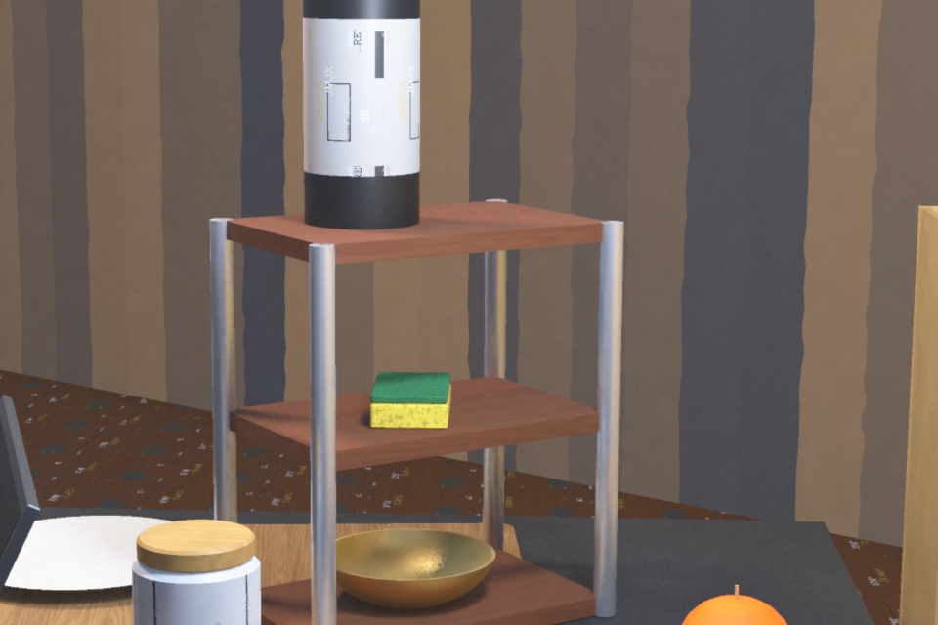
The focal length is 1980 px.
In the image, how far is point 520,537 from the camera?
1791 mm

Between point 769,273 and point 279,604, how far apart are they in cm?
263.9

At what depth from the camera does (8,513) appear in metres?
1.25

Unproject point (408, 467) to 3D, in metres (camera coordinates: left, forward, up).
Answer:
(0.138, 4.554, -0.357)

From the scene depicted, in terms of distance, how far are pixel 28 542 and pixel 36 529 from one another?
0.085 ft

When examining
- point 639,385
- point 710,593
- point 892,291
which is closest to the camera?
point 710,593

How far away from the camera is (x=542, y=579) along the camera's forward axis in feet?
5.30

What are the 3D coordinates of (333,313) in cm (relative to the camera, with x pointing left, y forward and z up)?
(9.5, 139.3, -0.1)

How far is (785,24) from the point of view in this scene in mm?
3959

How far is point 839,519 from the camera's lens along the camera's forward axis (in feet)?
13.23

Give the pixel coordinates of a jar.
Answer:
[196, 574]

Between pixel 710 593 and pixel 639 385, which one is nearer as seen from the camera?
pixel 710 593

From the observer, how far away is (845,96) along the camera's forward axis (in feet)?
12.79

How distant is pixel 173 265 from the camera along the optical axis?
5119 mm

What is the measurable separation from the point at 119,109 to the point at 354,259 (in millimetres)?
3882

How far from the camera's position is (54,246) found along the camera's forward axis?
5.39 m

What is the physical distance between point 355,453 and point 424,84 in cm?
317.1

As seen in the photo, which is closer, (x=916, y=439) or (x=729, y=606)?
(x=729, y=606)
